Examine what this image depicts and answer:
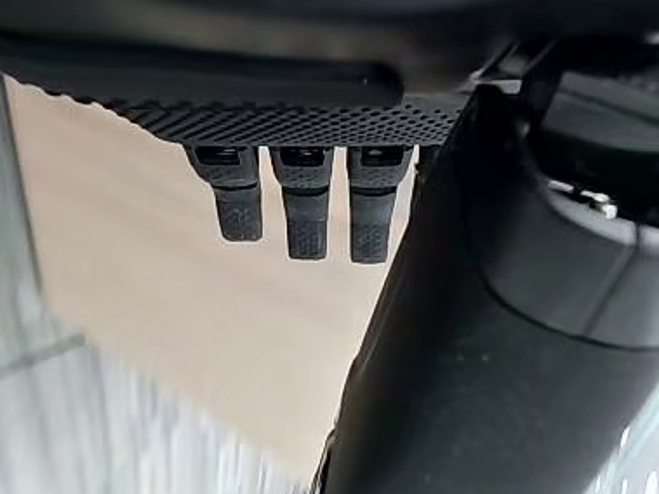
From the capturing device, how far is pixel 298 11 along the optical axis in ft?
0.18

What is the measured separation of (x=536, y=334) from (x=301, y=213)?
12.7 cm

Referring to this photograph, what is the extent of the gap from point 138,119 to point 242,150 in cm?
4.2

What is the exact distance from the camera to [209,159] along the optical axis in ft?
0.44

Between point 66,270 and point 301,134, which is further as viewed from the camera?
point 66,270

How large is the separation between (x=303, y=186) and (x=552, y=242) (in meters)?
0.12

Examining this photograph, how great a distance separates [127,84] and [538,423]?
0.07m

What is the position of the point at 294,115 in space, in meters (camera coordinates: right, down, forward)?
(-0.007, -0.025, 0.100)

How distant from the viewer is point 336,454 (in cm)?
8.0

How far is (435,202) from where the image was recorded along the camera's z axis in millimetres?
63

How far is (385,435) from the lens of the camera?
0.226 ft

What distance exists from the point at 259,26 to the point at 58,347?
108.3 centimetres

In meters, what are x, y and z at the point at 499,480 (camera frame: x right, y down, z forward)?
(0.022, 0.030, 0.067)

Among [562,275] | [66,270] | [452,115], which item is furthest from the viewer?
[66,270]

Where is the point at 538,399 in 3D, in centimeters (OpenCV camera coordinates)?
(2.4, 1.8, 6.0)

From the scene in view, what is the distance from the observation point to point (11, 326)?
2.936ft

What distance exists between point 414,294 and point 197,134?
6.0cm

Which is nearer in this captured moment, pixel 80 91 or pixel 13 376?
pixel 80 91

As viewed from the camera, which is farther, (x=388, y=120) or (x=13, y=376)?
(x=13, y=376)

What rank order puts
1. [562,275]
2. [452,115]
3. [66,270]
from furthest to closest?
[66,270] → [452,115] → [562,275]

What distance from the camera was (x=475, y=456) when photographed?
6.6 cm

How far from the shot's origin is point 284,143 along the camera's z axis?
0.12 meters

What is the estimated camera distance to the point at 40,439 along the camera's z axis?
3.425 ft
